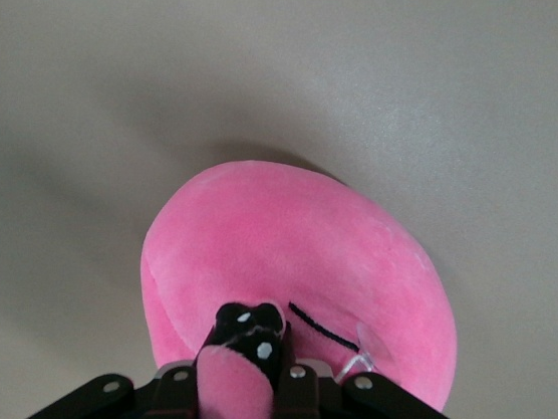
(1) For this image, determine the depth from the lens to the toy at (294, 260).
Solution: That's 7.5 inches.
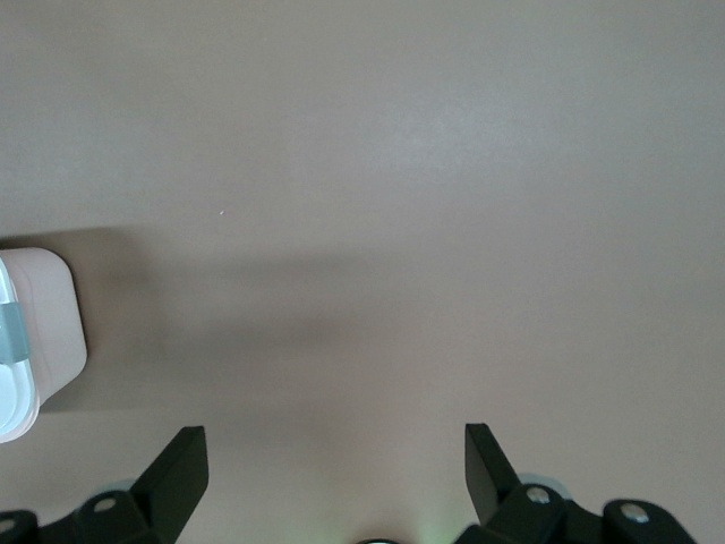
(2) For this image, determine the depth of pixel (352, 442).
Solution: That's 25.6 inches.
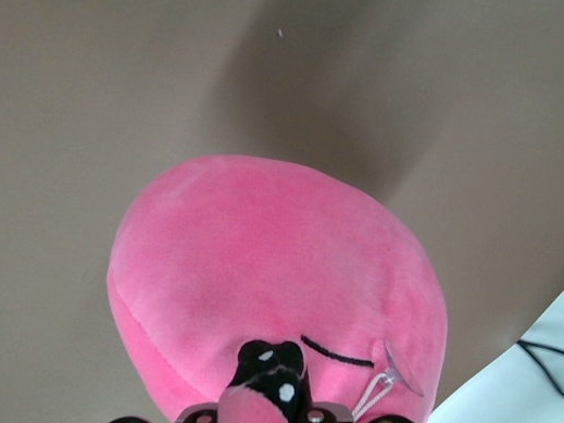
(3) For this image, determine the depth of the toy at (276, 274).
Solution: That's 7.6 inches.
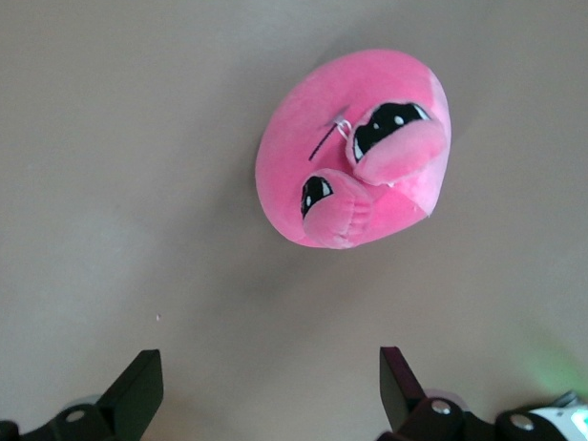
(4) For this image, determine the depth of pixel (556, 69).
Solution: That's 14.5 inches.
